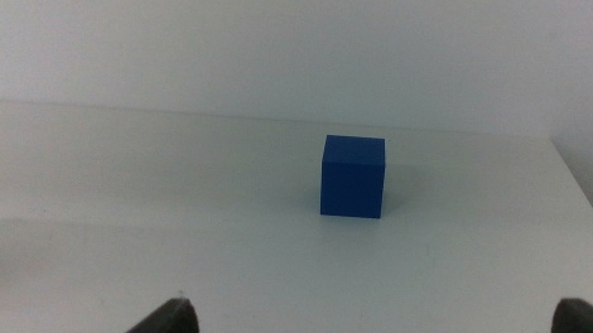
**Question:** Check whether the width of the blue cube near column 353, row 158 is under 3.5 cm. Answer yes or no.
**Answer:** no

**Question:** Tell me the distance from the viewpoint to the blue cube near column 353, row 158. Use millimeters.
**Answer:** 457 mm, roughly.

